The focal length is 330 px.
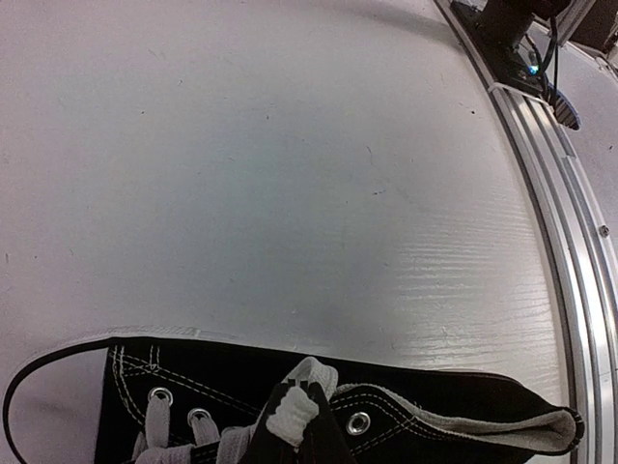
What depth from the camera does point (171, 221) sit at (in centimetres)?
17.2

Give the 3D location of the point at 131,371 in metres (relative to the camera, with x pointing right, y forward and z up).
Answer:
(-0.064, 0.105, -0.055)

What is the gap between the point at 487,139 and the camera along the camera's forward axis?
0.252m

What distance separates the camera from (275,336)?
15.4 centimetres

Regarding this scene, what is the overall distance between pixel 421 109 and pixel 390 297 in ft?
0.546

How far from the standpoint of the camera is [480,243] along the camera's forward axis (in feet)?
0.654

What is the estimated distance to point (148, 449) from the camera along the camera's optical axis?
0.284 feet

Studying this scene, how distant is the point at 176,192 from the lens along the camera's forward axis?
18.1 centimetres

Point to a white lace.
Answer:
[292,411]

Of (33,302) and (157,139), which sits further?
(157,139)

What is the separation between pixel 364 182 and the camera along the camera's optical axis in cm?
20.5

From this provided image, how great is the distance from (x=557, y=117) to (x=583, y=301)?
0.232 meters

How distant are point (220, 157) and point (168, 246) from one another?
0.065 m

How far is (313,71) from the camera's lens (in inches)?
9.91

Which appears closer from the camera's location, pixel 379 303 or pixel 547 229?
pixel 379 303

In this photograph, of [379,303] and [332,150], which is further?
[332,150]

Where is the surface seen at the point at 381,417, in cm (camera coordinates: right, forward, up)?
(2.9, 10.3, -6.9)

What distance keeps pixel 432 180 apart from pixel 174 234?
0.562 feet
